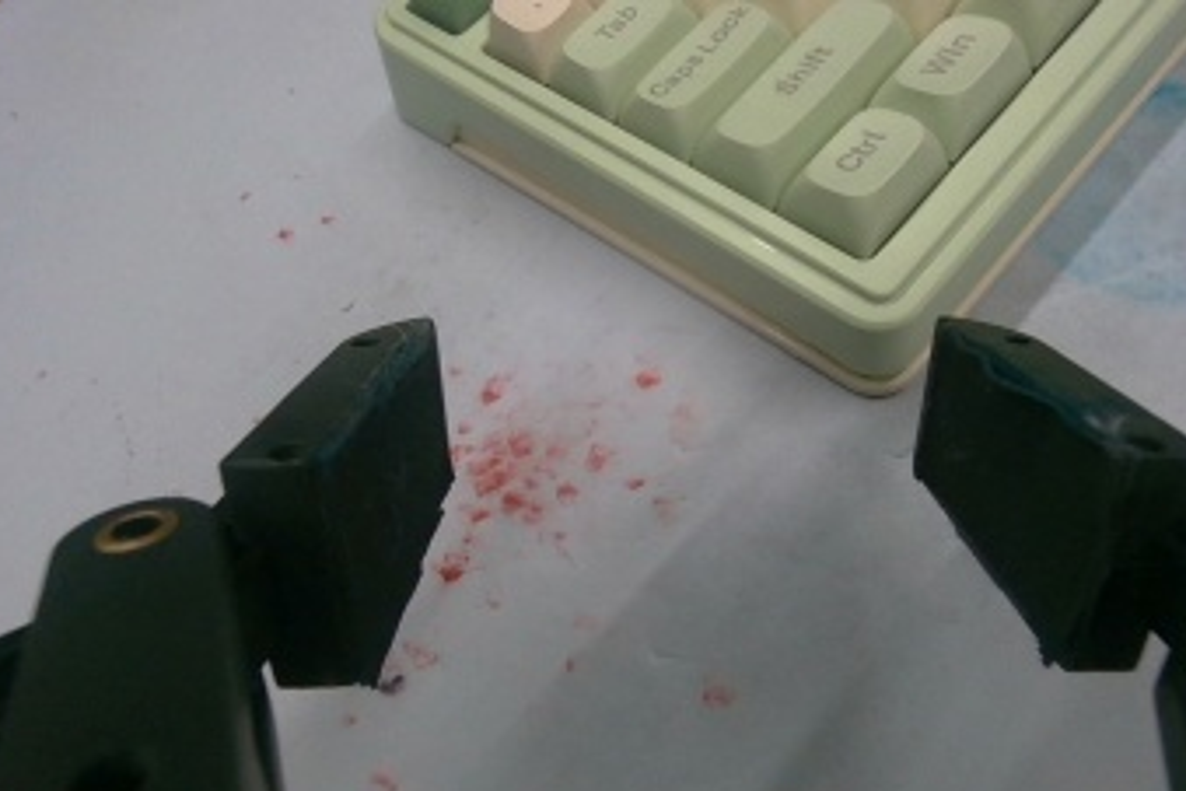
- After mirroring the image top-to-bottom, is the keyboard located at x=820, y=148 on the right or left side?
- Right
- Scanning this image right to left, as in Arabic, would you reach the keyboard located at x=820, y=148 before or after the centre?
- Before
